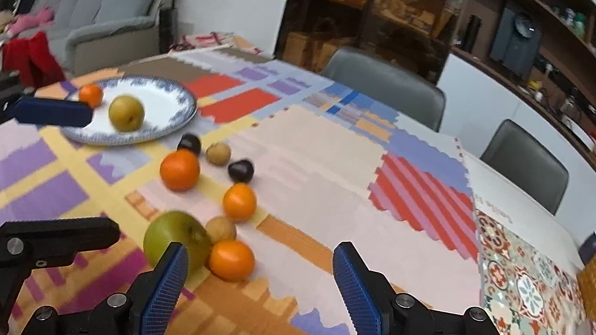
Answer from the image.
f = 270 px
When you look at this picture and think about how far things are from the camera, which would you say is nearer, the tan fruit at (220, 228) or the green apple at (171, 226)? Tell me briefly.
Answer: Closer: the green apple
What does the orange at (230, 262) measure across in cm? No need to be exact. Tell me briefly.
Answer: The orange at (230, 262): about 3 centimetres.
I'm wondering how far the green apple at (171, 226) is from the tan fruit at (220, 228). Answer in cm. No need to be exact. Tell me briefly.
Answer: About 5 centimetres apart.
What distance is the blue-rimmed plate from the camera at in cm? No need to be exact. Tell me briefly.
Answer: Approximately 40 centimetres.
